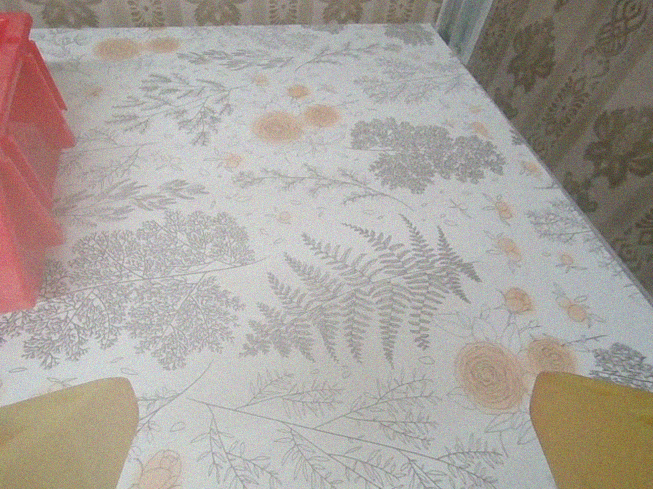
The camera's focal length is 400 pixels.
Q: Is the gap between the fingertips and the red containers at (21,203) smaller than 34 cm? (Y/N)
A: Y
